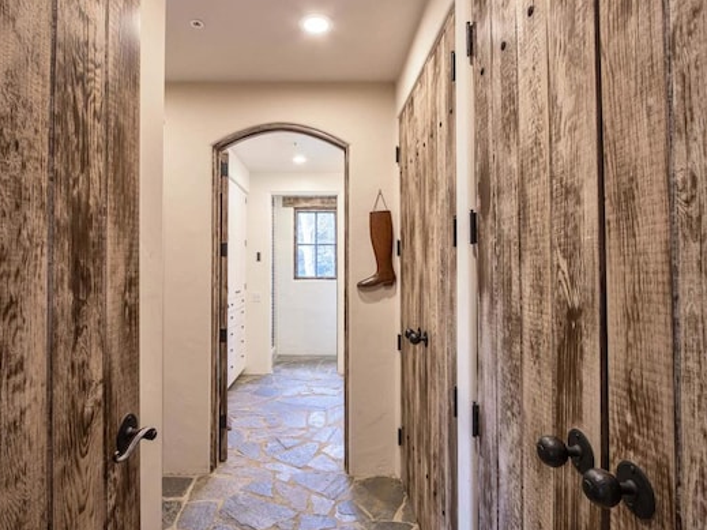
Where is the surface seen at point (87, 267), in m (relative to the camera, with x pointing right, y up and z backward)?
(-0.52, -0.01, -0.78)

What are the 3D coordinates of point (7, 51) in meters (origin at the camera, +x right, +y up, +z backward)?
(-0.50, 0.31, -0.57)

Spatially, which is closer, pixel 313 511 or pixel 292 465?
pixel 313 511

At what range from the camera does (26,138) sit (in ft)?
2.02

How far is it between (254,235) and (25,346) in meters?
4.97

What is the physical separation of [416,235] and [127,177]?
157 cm

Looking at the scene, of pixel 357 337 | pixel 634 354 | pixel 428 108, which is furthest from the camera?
pixel 357 337

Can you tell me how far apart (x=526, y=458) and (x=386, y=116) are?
2364 millimetres

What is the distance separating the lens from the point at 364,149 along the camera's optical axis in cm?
282

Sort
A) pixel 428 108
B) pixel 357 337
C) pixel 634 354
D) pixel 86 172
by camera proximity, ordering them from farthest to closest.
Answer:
1. pixel 357 337
2. pixel 428 108
3. pixel 86 172
4. pixel 634 354

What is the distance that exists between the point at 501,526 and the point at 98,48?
58.0 inches

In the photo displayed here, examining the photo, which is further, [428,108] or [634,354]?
[428,108]

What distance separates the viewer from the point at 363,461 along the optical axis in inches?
110

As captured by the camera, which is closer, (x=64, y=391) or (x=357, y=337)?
(x=64, y=391)

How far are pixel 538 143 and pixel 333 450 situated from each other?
2823 millimetres

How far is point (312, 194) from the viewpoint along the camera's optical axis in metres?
5.72

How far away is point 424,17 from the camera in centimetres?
199

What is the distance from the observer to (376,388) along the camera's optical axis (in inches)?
112

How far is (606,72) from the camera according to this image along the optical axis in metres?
0.69

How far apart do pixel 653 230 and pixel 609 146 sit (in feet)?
0.55

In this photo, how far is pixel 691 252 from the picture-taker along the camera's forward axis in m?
0.54

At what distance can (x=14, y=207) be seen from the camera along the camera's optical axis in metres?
0.59

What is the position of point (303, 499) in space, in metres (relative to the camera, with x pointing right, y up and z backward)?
(-0.30, -1.38, -2.47)
